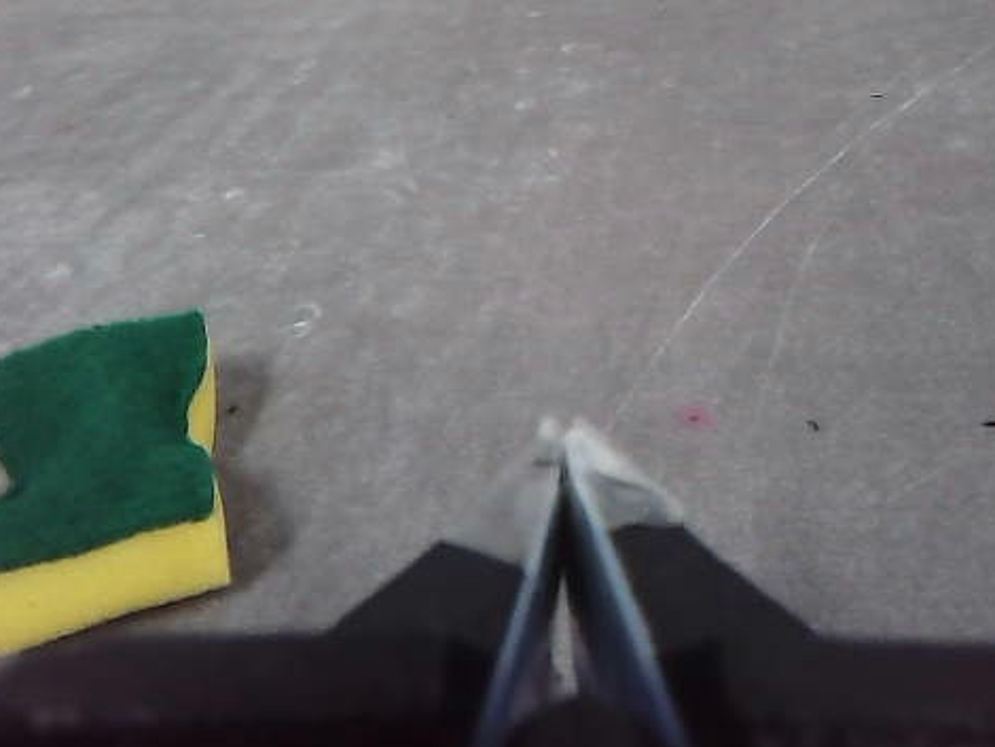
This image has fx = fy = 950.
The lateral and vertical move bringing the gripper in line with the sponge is 11.7 cm left and 7.8 cm down.
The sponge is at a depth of 24.4 cm.
